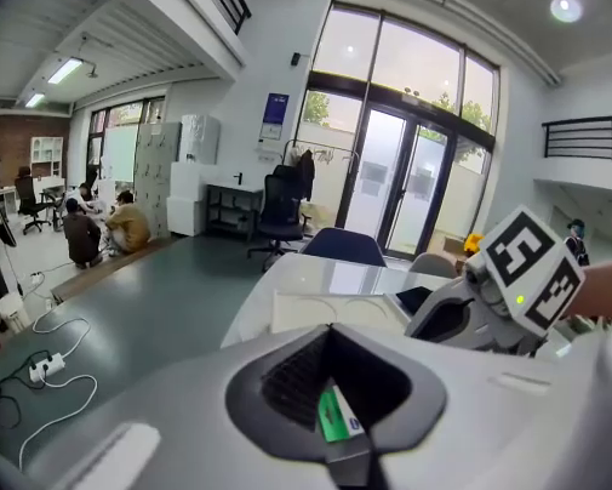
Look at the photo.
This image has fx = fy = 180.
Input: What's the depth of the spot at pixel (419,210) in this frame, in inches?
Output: 107 in
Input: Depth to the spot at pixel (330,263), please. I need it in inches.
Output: 26 in
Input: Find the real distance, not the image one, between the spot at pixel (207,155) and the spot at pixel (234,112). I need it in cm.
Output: 75 cm
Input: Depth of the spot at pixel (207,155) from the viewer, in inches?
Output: 89 in
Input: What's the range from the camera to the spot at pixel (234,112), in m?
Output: 2.21 m
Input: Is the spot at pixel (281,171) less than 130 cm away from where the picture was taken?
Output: no
